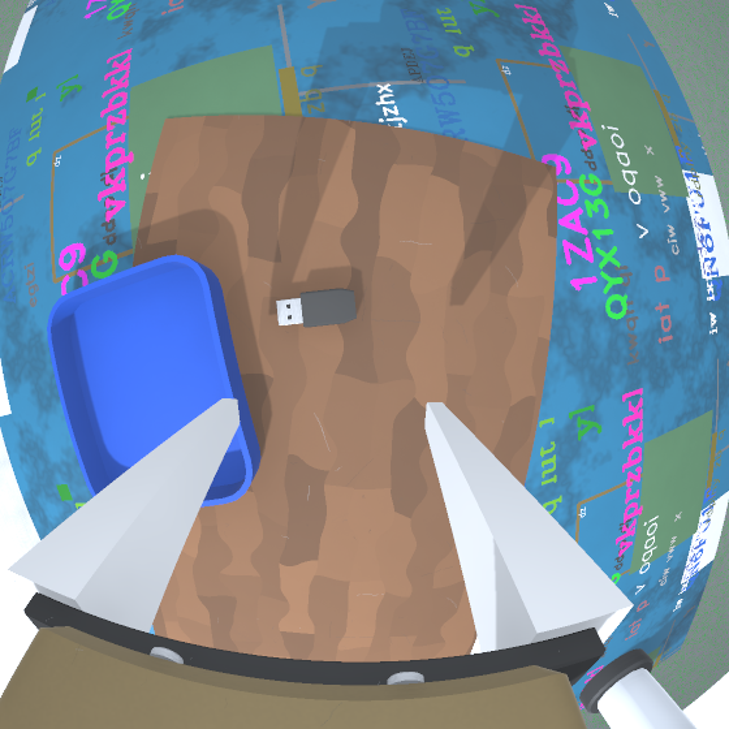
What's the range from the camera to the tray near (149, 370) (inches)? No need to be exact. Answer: 7
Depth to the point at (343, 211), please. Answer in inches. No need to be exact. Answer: 7
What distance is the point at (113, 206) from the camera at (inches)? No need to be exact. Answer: 7
